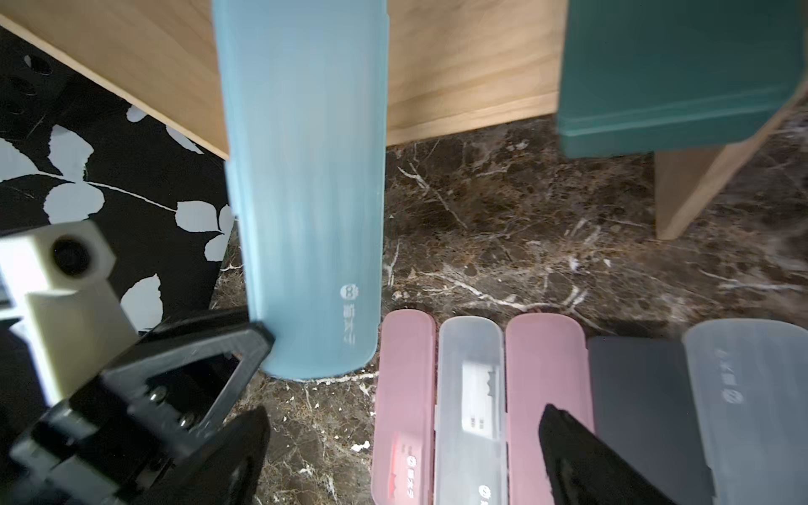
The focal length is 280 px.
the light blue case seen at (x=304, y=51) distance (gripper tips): 15 cm
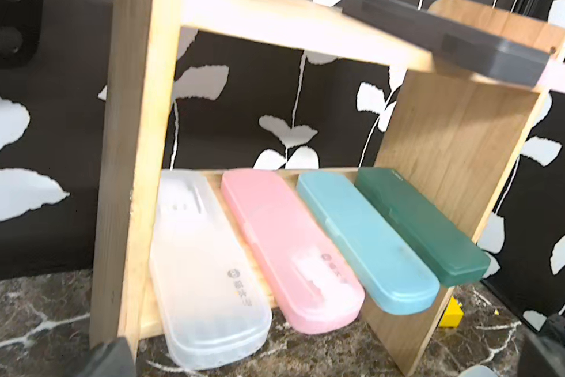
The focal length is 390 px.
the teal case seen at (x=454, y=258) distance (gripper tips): 36 cm
